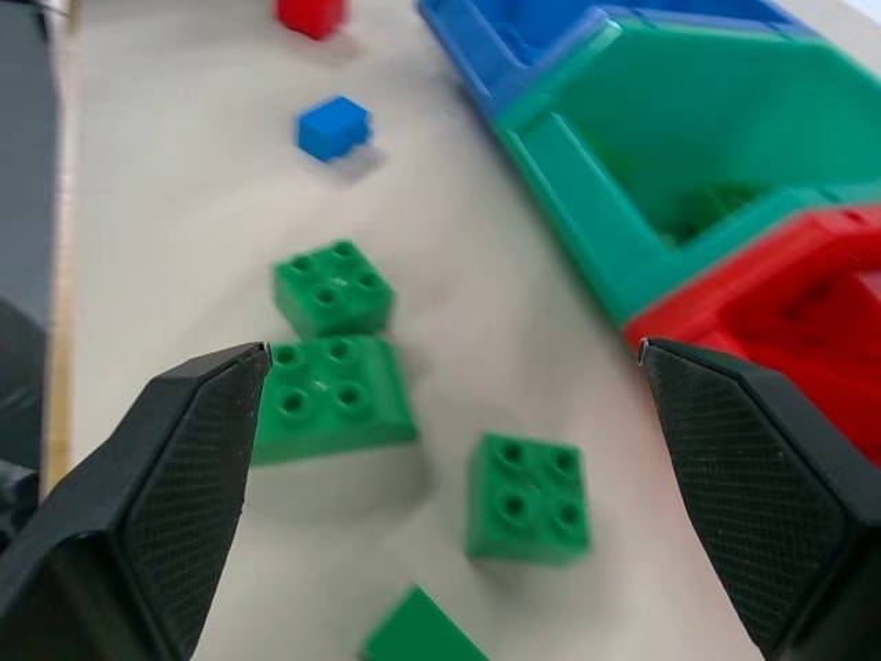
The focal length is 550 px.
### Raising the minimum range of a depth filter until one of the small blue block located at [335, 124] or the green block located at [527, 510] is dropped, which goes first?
the green block

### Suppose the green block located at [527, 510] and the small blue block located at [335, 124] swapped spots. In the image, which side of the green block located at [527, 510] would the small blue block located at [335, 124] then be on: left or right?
right

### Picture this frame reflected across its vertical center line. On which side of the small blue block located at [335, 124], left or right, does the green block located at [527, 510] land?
left

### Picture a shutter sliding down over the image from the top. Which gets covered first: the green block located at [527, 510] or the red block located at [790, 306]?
the red block

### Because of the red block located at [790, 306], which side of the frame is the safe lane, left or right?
left

